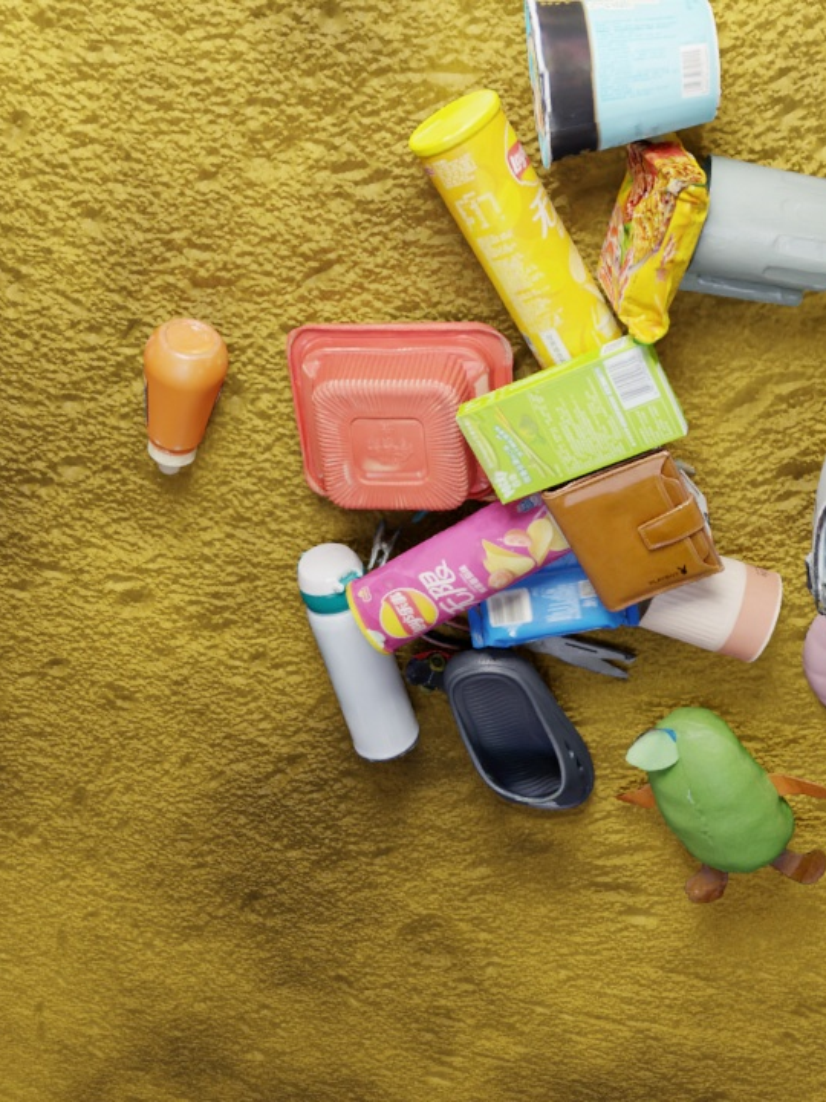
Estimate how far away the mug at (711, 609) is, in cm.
123.1
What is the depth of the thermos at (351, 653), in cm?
130.7
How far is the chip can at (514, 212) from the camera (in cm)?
103.2
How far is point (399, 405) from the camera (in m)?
1.099
